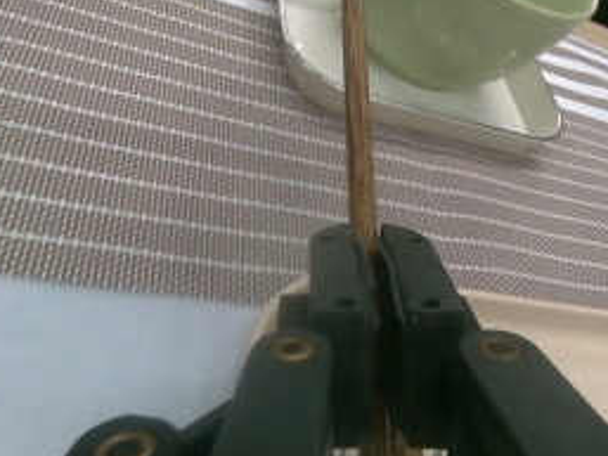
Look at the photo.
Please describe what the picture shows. A dark gripper holds a thin brown wooden stick above a table, with a light green vessel on a pale tray in the background.
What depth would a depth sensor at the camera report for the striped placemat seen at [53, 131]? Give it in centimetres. 16.5
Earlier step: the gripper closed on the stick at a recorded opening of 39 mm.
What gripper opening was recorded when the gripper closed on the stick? The recorded gripper opening was 39 mm.
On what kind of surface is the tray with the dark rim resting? It is resting on a woven fabric mat.
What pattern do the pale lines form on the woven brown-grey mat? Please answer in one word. Stripes
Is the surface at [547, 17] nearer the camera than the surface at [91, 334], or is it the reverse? surface at [91, 334]
